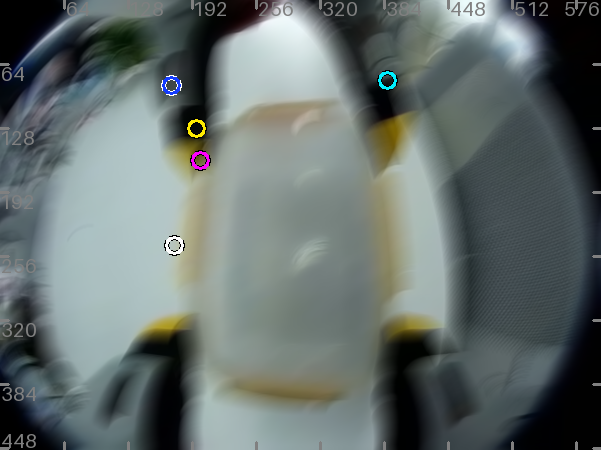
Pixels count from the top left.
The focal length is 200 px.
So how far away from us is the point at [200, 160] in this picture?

about 115 millimetres

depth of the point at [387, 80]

about 67 millimetres

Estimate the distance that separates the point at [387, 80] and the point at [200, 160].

about 118 millimetres

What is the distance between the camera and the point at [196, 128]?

about 97 millimetres

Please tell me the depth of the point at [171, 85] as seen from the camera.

about 70 millimetres

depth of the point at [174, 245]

about 182 millimetres

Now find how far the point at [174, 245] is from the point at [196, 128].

about 134 millimetres

